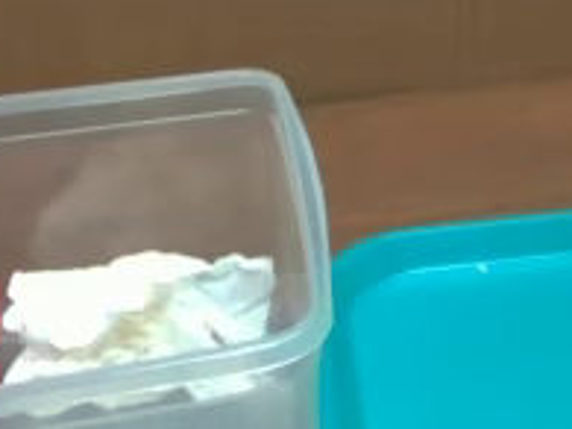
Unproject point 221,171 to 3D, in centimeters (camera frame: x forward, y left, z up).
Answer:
(40.3, 2.5, 1.8)

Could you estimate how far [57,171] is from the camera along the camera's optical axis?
401mm

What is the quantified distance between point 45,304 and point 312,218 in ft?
0.422

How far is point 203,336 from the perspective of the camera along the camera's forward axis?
1.145 feet

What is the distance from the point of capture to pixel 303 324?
24.1 centimetres

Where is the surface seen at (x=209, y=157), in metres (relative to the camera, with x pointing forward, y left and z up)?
(0.399, 0.029, 0.023)

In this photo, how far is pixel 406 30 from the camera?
0.607m

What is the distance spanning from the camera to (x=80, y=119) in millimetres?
389

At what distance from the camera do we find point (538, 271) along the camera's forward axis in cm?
42.5

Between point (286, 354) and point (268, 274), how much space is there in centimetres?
12.9

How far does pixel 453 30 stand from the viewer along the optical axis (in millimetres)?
609

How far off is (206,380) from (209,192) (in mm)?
182

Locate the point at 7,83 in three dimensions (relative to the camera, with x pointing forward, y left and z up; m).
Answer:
(0.607, 0.165, 0.079)

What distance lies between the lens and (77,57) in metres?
0.601

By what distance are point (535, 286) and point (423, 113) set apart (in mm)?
207

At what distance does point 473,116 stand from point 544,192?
104 mm

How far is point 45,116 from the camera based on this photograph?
0.388 m
